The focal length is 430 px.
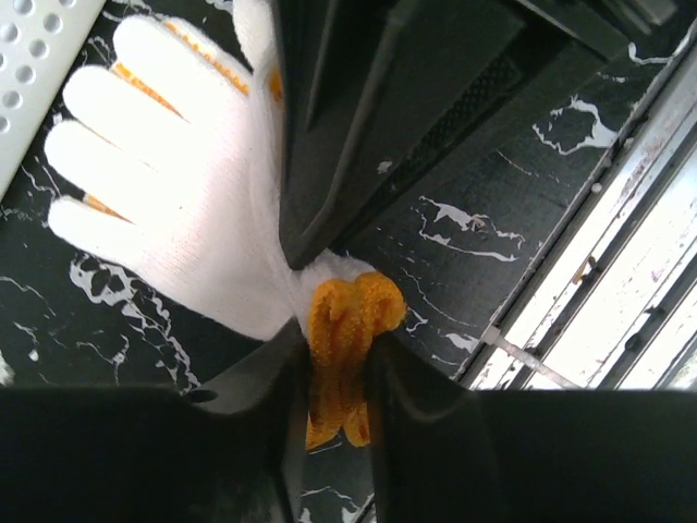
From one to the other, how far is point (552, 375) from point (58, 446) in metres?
0.192

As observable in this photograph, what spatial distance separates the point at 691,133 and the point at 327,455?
21.2 cm

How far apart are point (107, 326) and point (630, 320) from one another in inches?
10.08

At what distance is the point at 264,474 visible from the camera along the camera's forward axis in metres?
0.061

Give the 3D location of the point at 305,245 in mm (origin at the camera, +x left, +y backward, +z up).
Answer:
(9, -109, 5)

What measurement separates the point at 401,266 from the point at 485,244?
0.038 m

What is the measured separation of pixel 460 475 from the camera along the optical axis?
0.033 metres

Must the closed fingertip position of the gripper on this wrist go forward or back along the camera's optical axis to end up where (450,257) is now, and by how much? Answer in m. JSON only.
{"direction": "forward", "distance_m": 0.044}

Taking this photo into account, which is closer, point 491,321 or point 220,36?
point 491,321

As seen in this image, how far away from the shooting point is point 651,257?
0.576 ft

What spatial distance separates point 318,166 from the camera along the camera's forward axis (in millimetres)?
100

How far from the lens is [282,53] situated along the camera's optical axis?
0.322 feet

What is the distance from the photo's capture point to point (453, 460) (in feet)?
0.107

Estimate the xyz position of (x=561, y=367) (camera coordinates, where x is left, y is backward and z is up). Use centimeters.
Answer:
(-9.5, -18.3, -4.4)

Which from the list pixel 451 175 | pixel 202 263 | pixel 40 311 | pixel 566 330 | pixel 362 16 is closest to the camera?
pixel 362 16

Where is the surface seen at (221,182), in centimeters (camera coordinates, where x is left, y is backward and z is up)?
(5.8, -20.9, 4.1)

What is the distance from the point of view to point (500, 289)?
0.188 metres

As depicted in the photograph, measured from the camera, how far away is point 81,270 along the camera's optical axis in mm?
237

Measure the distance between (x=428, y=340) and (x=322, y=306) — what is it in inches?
4.07

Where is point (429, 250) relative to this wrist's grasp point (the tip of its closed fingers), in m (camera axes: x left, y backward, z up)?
(-0.041, -0.046, 0.026)

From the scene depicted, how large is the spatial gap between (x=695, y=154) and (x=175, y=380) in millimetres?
260

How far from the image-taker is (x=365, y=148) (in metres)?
0.081

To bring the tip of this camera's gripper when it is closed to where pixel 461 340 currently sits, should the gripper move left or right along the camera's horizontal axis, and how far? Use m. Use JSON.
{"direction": "right", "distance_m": 0.055}

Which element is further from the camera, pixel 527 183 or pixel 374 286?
pixel 527 183

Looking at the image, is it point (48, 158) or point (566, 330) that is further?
point (48, 158)

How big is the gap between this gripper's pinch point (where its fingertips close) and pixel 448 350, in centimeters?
6.9

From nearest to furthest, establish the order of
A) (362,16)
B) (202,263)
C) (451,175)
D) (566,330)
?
(362,16) → (451,175) → (566,330) → (202,263)
